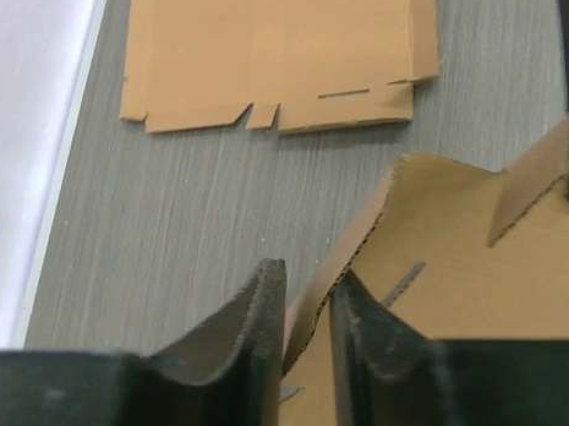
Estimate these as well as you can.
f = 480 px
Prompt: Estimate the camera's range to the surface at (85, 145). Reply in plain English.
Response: Seen from the camera, the surface at (85, 145) lies at a depth of 56.2 cm.

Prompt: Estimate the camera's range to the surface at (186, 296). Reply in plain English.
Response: Seen from the camera, the surface at (186, 296) lies at a depth of 47.5 cm.

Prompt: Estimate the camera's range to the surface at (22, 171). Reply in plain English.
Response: Seen from the camera, the surface at (22, 171) lies at a depth of 55.6 cm.

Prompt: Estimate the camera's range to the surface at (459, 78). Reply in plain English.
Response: Seen from the camera, the surface at (459, 78) lies at a depth of 41.2 cm.

